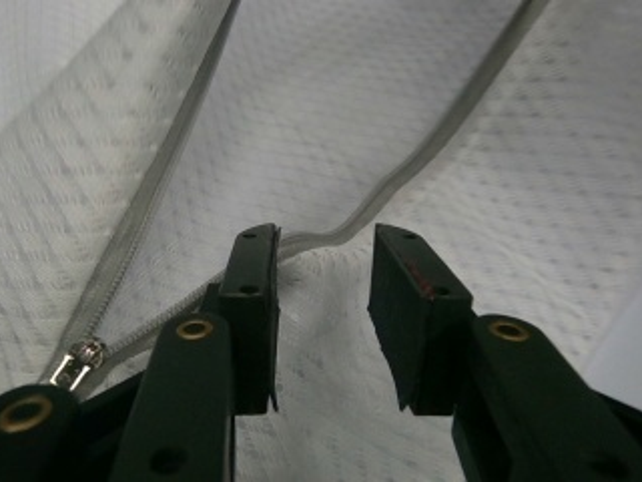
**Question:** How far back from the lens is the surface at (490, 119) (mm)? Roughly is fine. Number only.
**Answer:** 187

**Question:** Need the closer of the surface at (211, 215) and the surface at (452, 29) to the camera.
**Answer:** surface at (211, 215)

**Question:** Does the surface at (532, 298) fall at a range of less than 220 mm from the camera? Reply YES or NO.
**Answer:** YES.

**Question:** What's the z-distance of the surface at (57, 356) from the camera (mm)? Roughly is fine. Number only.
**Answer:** 91

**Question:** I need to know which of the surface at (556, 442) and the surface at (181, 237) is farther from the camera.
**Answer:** surface at (181, 237)

